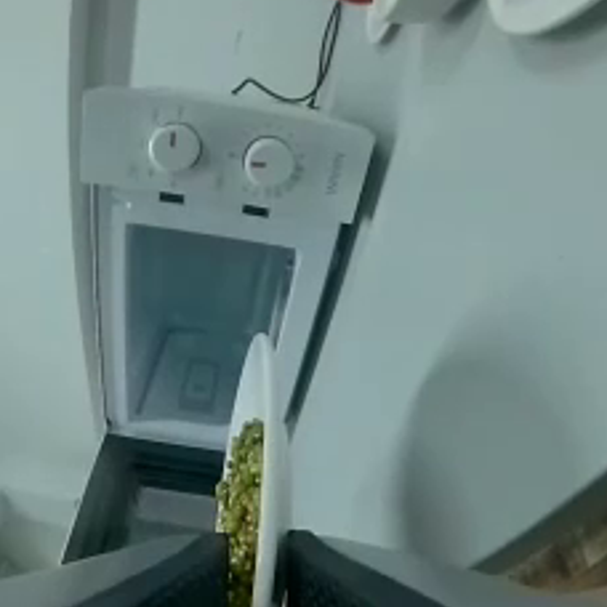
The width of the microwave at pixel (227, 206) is 10 in.
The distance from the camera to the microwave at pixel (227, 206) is 14 in.
